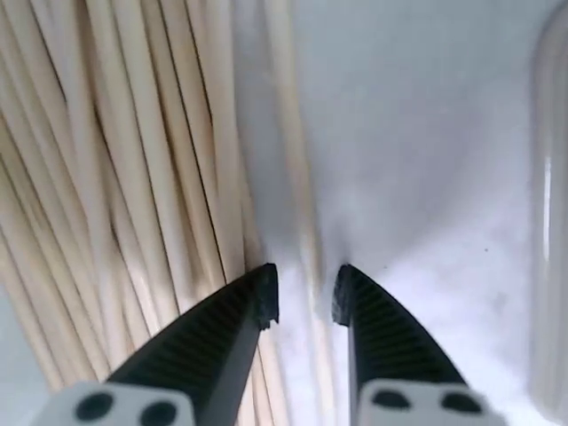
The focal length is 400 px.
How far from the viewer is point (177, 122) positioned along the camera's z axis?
0.114 m

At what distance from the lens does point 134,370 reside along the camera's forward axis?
0.281 ft

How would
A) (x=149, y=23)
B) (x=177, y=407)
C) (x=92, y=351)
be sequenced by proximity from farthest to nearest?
(x=92, y=351) > (x=149, y=23) > (x=177, y=407)

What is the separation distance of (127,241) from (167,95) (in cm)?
4.8

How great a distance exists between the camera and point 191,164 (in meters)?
0.119

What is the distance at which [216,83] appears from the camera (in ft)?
0.364

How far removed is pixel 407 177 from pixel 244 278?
0.059 m

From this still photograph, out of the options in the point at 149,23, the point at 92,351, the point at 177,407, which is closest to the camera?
the point at 177,407

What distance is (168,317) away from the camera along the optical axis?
137 millimetres

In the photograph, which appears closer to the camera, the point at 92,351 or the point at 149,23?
the point at 149,23

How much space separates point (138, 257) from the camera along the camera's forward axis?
13.0cm

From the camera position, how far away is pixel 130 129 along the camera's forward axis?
11.2 cm

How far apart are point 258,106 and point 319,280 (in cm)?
6.4

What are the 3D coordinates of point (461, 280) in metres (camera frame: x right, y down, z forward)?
(0.064, 0.026, 0.142)

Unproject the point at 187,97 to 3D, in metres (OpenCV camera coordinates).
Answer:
(-0.025, -0.030, 0.111)

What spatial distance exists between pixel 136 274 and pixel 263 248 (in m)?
0.042

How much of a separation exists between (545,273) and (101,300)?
0.151 meters

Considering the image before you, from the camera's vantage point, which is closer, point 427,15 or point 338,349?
point 427,15

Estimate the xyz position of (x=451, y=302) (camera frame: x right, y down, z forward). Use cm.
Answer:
(6.2, 3.4, 14.6)

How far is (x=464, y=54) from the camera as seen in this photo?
10.9cm

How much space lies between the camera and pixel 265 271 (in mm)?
128

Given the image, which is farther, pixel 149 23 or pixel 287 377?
pixel 287 377

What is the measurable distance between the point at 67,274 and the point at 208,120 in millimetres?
70
